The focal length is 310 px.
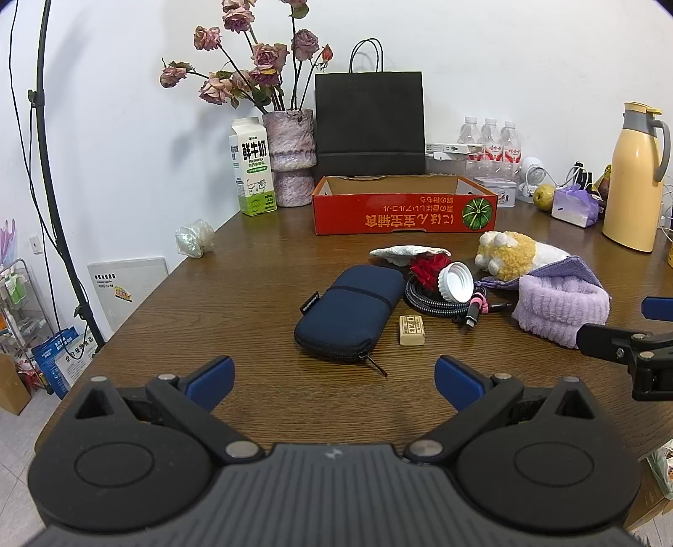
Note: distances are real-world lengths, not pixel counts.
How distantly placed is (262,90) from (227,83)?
0.334 feet

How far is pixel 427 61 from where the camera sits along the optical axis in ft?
2.176

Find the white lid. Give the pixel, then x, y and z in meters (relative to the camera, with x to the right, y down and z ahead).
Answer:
[457, 281], at (0.124, 0.001, 0.302)

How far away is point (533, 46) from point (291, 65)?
722 mm

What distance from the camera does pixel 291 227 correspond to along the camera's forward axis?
597mm

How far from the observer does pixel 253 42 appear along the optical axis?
65.4 cm

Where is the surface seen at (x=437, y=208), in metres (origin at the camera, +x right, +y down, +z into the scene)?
(0.174, -0.122, 0.505)

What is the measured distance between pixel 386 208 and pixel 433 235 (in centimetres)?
9.3

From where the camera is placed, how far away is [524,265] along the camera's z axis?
0.304 meters

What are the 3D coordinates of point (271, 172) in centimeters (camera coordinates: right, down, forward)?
(-15.9, -27.2, 75.1)

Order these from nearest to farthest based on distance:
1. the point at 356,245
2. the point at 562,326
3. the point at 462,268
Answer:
the point at 562,326 → the point at 462,268 → the point at 356,245

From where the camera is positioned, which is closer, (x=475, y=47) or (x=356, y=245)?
(x=356, y=245)

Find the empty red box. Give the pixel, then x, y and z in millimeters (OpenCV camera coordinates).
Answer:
(404, 213), at (117, -114, 513)

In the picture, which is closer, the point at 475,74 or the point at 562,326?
the point at 562,326

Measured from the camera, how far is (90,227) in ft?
3.004

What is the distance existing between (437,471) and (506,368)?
8.59 inches

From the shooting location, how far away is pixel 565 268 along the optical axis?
24.0 centimetres

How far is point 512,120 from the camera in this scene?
71.1cm

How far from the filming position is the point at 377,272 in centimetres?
33.1
